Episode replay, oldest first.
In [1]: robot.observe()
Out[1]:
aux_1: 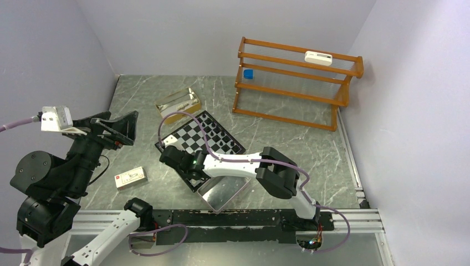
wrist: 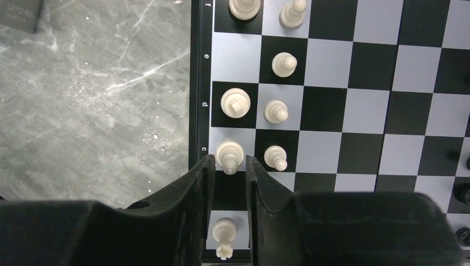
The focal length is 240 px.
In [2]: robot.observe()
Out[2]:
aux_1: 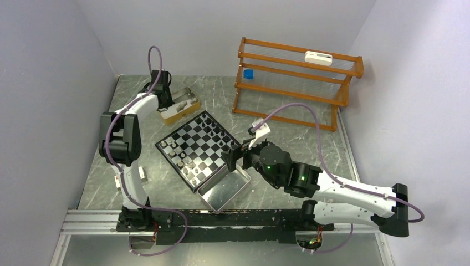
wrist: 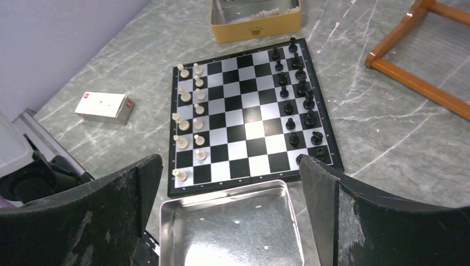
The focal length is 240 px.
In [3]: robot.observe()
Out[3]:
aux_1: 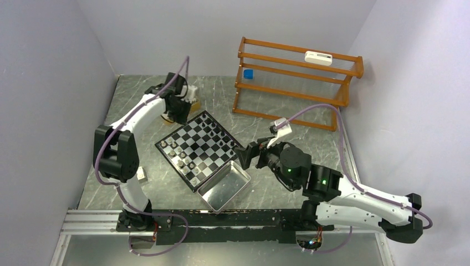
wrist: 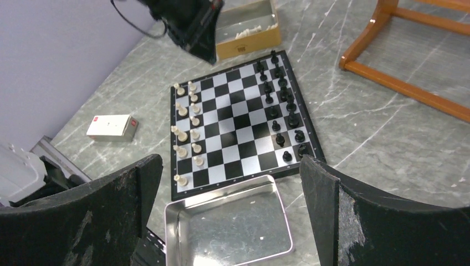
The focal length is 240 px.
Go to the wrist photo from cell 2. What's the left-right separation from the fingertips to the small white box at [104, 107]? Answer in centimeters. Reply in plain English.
Just about 27 cm left.
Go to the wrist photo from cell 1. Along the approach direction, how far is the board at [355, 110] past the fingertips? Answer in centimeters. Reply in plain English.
4 cm along the approach axis.
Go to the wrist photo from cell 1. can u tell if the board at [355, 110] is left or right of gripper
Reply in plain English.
For the board at [355, 110], it's right.
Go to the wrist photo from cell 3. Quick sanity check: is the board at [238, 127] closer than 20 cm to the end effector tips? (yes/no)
no
